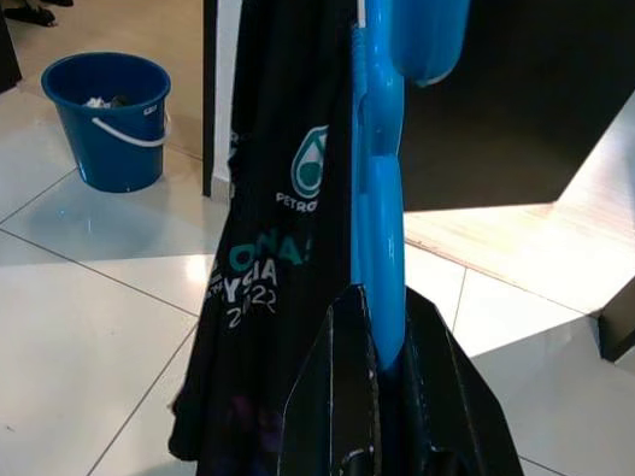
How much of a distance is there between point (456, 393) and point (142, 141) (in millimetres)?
1253

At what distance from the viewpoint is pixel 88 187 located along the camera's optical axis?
1288mm

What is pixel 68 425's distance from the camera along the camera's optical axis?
0.880m

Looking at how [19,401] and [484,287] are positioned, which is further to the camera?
[484,287]

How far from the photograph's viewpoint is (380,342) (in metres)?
0.080

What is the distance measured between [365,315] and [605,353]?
50.04 inches

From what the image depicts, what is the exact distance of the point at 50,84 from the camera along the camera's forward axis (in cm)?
115.3

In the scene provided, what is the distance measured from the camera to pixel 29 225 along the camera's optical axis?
1160 mm

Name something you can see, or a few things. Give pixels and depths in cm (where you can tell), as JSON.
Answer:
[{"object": "hanger", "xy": [381, 154]}, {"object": "blue bucket", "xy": [112, 118], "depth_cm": 113.1}, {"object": "shirt", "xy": [274, 264]}]

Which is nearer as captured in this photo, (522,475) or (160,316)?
(522,475)

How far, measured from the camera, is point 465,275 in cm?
128.7

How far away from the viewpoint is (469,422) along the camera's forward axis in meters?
0.069

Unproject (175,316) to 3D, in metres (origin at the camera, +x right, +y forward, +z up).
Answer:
(-0.312, 1.073, -0.169)

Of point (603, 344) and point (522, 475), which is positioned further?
point (603, 344)

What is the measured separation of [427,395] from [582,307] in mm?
1363

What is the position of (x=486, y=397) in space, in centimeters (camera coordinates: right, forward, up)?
(2.6, 7.5, -2.5)

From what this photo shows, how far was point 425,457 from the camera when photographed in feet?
0.215

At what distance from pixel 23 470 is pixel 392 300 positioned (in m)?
0.978
